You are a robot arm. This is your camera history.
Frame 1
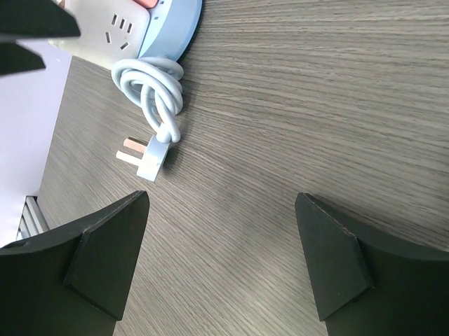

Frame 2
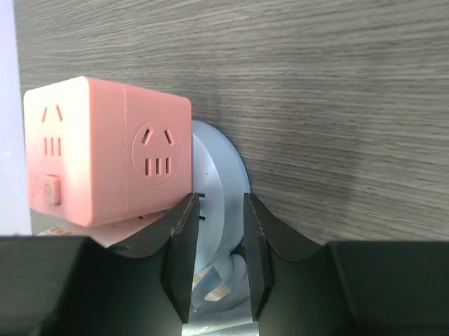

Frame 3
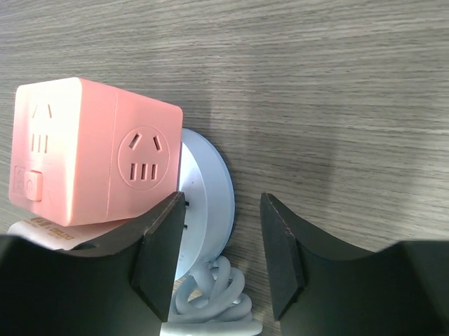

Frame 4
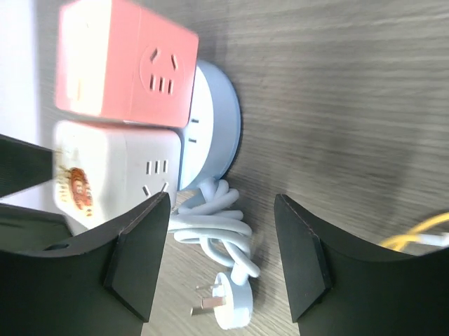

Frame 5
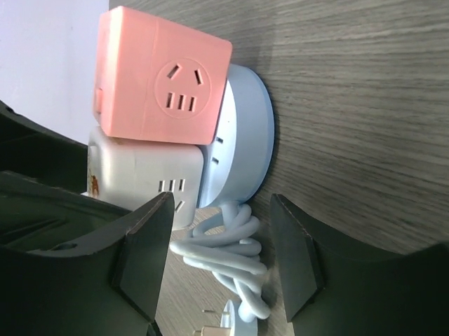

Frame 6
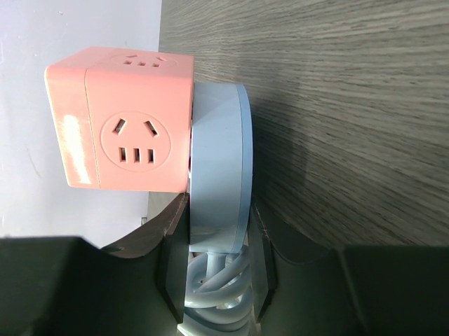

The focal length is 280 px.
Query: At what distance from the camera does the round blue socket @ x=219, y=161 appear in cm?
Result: about 12.0 cm
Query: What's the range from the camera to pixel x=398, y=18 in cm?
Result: about 9.0 cm
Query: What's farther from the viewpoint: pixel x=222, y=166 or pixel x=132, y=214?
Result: pixel x=132, y=214
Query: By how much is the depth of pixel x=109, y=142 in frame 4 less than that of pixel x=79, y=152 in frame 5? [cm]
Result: 4.6 cm
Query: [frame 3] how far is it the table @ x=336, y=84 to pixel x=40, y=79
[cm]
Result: about 26.8 cm
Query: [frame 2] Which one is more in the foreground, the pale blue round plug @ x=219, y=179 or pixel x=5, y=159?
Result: the pale blue round plug @ x=219, y=179
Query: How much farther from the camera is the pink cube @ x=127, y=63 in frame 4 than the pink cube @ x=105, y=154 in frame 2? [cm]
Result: 2.8 cm
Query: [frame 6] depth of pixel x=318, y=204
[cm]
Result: about 12.4 cm
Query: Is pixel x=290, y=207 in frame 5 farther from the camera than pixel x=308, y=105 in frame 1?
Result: no
